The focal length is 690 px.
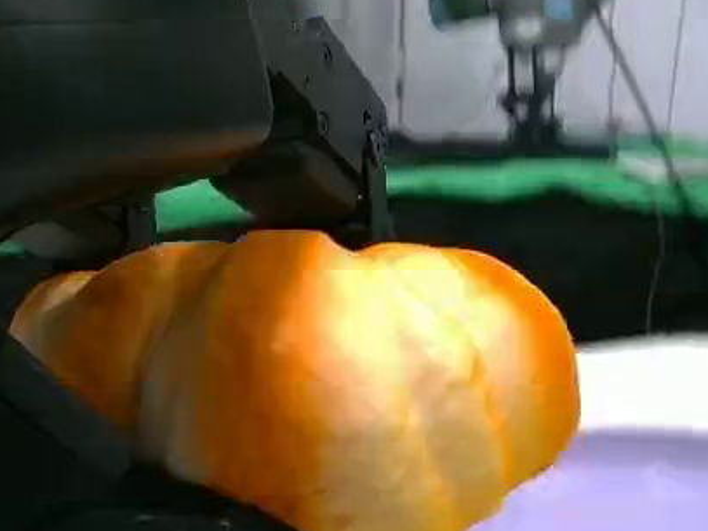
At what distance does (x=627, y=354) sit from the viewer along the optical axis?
0.558 meters

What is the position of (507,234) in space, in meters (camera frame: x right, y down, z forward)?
(0.179, -0.035, 0.844)

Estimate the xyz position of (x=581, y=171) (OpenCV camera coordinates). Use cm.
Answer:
(27.8, -11.4, 89.0)

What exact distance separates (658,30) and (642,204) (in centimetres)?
129.4

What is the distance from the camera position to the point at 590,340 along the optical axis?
85.4 centimetres

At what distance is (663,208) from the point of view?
0.824m

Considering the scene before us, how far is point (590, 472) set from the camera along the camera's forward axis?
323mm

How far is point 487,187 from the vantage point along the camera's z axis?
83.8 cm

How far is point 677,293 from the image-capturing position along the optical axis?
83.8 cm

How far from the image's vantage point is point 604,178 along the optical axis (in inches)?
33.88

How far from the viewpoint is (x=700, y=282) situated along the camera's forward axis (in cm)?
83.4

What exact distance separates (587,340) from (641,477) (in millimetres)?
557

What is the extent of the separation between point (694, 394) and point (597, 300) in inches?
15.17

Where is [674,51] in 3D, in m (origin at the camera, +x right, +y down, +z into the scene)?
(0.824, -0.552, 1.916)

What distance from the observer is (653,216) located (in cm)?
82.7

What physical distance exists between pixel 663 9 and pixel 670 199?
4.239ft
